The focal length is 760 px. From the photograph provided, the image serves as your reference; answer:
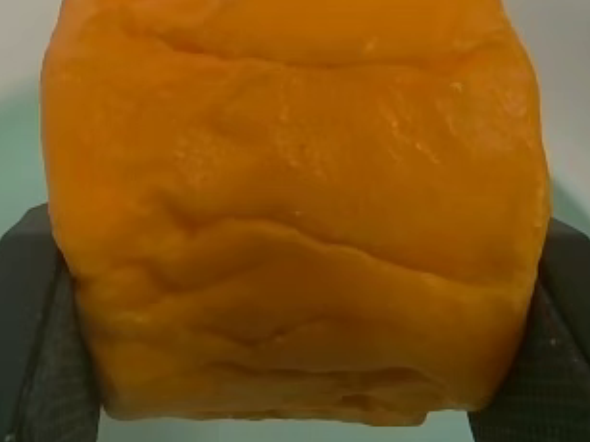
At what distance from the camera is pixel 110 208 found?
0.236 ft

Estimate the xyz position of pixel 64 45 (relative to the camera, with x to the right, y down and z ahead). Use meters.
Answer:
(-0.024, -0.019, 0.077)

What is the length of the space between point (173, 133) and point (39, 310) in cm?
2.1

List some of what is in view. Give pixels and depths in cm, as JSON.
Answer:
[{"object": "fruit", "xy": [298, 179], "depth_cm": 7.1}]

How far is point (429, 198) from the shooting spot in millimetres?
73

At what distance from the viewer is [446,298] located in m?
0.074

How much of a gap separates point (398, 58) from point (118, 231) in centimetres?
3.2

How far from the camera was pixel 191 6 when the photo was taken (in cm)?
7.8

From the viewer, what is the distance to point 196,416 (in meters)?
0.085

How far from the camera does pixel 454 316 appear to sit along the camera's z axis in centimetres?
7.5

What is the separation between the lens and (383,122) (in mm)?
73

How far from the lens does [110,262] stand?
7.3cm

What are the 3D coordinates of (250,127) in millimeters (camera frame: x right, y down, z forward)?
(-4, -9, 72)

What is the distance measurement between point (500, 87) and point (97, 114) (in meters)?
0.040

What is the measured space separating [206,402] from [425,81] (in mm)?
40
